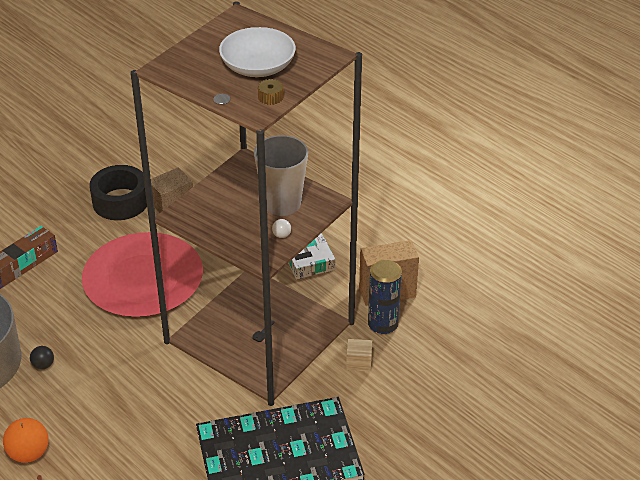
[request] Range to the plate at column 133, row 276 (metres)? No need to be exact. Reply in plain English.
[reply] Depth: 2.2m.
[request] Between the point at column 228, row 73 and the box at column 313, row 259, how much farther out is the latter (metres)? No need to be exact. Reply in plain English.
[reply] 0.5m farther.
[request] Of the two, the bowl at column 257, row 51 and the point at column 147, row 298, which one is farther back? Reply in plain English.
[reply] The point at column 147, row 298 is the more distant one.
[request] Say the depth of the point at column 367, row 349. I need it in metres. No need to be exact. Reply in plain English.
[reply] Depth: 2.0m.
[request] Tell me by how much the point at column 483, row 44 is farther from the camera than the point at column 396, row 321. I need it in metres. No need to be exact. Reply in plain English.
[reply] 0.7m, approximately.
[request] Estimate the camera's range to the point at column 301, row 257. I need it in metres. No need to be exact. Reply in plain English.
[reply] The point at column 301, row 257 sits about 2.2m away.
